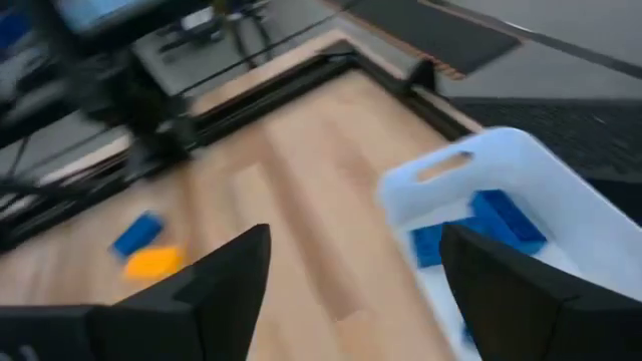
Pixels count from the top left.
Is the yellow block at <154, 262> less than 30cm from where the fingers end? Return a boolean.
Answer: False
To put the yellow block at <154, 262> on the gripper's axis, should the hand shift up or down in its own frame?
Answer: Down
